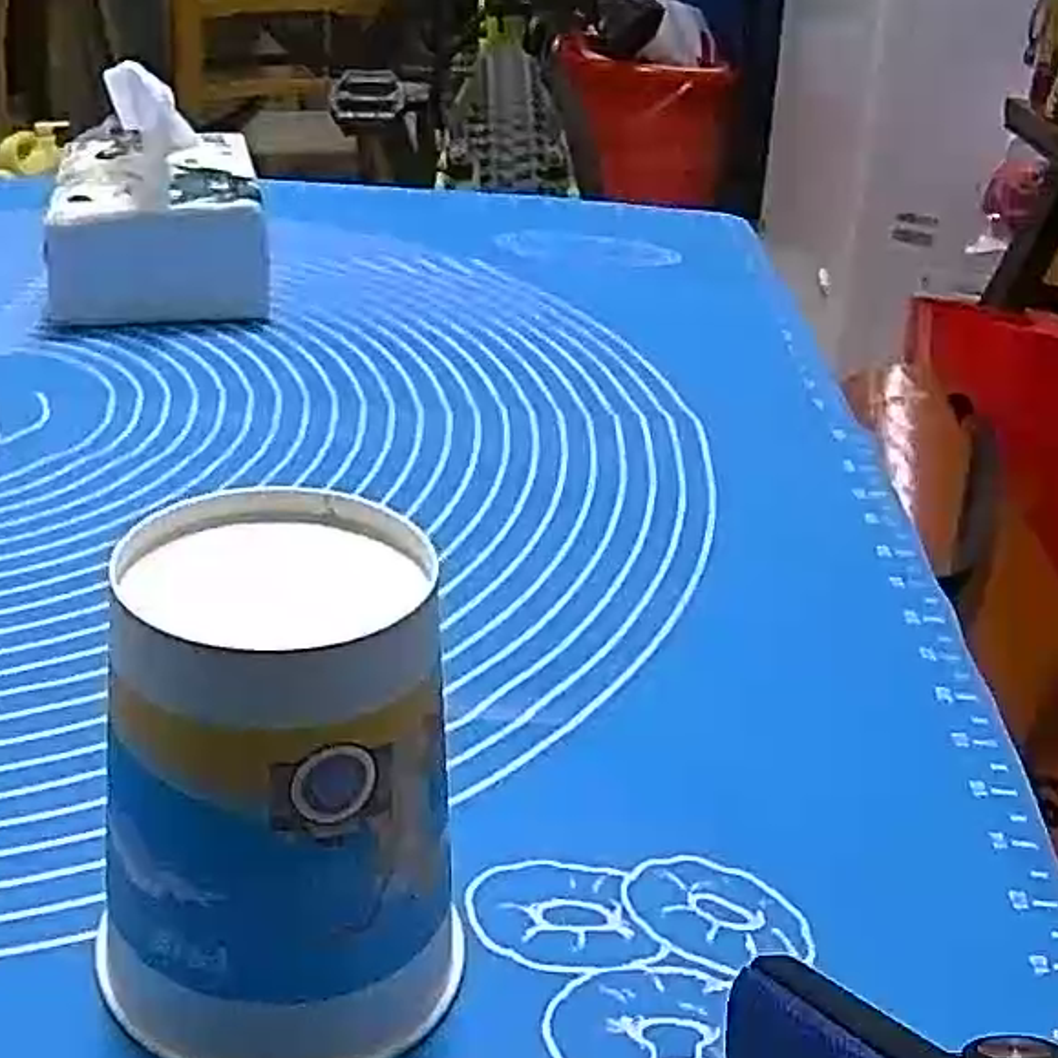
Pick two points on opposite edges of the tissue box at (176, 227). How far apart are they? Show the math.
Actual size ≈ 8.7 cm
Endpoints: (45, 231), (264, 225)
Size in the image = √((264 - 45)² + (231 - 225)²) = 219 px
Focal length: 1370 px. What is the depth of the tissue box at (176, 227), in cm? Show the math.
Distance = focal length · actual size / size in the image = 1370 · 8.7 / 219 = 54.4 cm
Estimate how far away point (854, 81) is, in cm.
145.2
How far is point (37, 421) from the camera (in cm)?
46.4
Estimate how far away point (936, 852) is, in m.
0.28
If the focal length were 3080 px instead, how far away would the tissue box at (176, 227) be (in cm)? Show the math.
Distance = focal length · actual size / size in the image = 3080 · 8.7 / 219 = 122.4 cm
